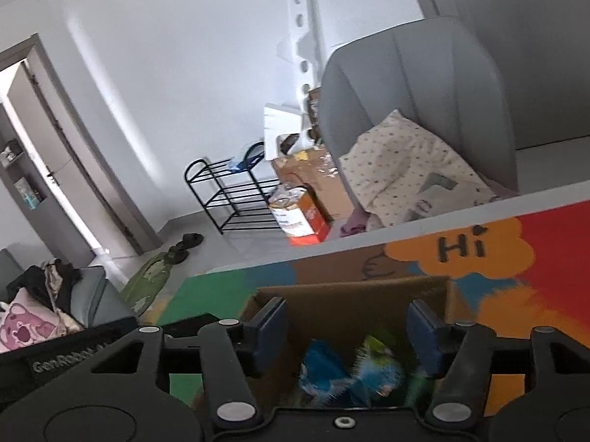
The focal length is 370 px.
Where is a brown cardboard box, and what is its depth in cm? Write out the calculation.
Pixel: (313, 169)
Edges: (298, 153), (331, 221)
Size in pixels = √((331 - 298)² + (221 - 153)²) = 76 px
Physical size ≈ 39.7 cm
Distance = focal length · physical size / size in pixels = 370 · 39.7 / 76 = 193.3 cm
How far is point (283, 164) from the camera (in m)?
1.794
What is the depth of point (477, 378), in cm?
6.8
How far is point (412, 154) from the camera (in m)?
0.859
